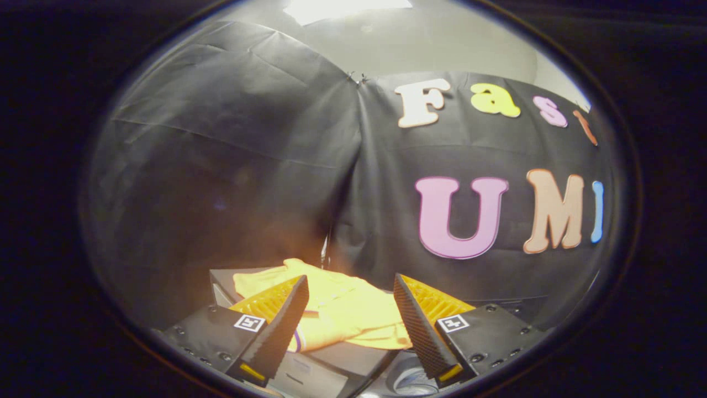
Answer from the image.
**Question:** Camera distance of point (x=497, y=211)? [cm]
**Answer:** 42.0

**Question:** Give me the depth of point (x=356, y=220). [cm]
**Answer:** 66.7

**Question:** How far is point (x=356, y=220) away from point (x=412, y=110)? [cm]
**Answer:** 57.4

